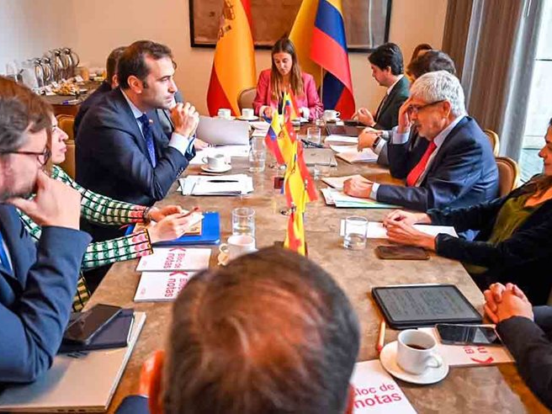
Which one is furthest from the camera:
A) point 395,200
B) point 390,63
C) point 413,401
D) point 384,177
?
point 390,63

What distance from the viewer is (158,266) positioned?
1396 millimetres

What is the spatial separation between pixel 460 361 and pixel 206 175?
4.80 ft

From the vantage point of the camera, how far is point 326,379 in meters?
0.45

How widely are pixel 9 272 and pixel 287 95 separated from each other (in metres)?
1.53

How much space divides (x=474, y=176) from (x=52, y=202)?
158cm

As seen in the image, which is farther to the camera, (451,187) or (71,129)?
(71,129)

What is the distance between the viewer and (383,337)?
1.08 m

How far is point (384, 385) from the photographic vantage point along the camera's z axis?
3.10 feet

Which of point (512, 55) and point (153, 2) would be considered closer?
point (512, 55)

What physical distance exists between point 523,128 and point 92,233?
2.68 m

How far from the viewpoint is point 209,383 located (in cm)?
43

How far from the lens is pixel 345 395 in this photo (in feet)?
1.56

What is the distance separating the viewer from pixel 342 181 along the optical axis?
7.11 ft

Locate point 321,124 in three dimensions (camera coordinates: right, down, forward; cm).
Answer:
(29, -54, 328)

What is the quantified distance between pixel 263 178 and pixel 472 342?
1292 millimetres

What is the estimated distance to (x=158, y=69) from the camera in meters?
2.11

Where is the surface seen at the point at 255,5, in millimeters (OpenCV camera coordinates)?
(-190, -1886, 4757)

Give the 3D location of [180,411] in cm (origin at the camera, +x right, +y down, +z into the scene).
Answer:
(-9, 18, 46)

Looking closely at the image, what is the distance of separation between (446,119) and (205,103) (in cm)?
353

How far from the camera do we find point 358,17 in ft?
15.6

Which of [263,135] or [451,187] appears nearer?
[451,187]

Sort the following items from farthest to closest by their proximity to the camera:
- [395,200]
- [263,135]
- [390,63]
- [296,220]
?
[390,63] → [263,135] → [395,200] → [296,220]
